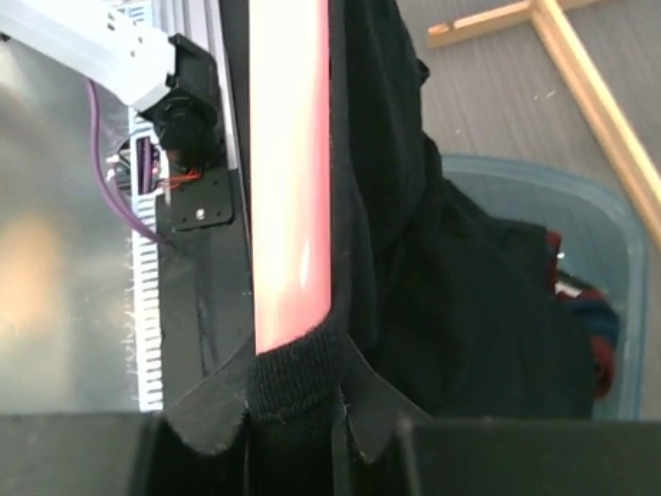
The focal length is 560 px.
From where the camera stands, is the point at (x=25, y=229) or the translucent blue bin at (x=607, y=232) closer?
The translucent blue bin at (x=607, y=232).
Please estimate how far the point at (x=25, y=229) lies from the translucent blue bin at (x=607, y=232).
62.5 cm.
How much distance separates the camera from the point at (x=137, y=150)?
68.0 cm.
